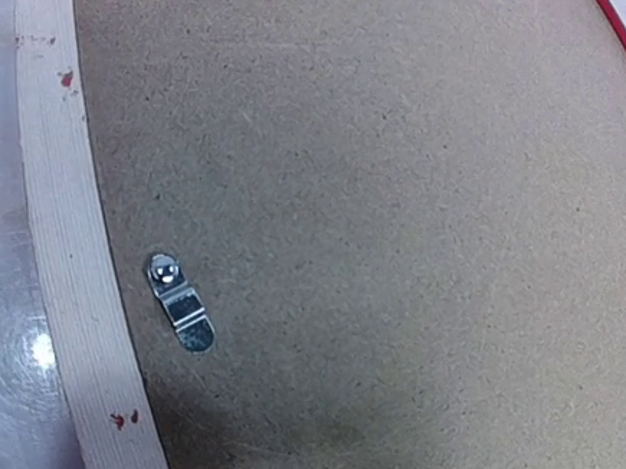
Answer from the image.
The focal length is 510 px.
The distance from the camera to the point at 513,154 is 18cm.
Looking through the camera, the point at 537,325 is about 16cm away.
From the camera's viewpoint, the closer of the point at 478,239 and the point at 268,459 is the point at 268,459.
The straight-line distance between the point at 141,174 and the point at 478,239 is 11cm.
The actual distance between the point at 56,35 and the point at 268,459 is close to 12cm.
